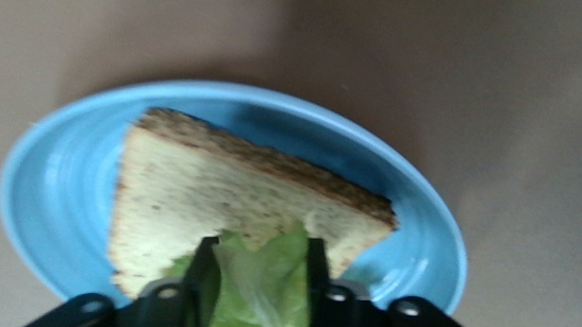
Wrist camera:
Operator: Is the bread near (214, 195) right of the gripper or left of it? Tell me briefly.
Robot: Left!
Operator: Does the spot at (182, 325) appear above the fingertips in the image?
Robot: No.
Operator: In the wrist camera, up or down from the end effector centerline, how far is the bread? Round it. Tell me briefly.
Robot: 3 cm up in the tool frame.
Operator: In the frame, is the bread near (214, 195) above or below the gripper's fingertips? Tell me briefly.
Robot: The bread near (214, 195) appears above the gripper's fingertips in the frame.
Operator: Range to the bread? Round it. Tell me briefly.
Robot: Somewhere near 15 cm.
